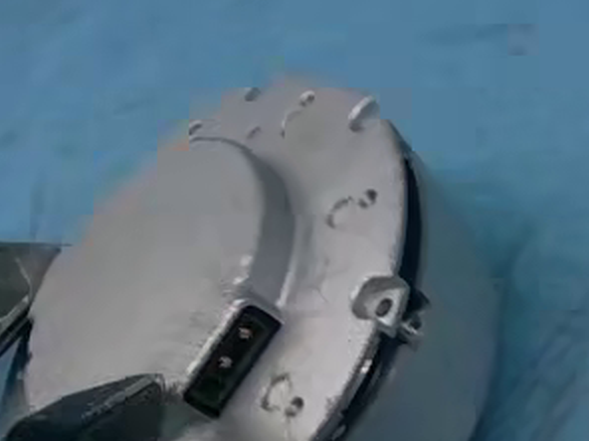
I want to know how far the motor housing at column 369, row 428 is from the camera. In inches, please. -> 4.1
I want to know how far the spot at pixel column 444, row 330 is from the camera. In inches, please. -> 4.5
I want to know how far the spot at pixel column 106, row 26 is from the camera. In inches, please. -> 13.2
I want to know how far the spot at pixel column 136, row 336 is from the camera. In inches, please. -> 4.9
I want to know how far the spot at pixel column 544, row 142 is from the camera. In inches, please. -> 6.5
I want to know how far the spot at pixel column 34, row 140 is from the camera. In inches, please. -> 12.3
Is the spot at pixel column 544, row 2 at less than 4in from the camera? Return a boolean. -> False
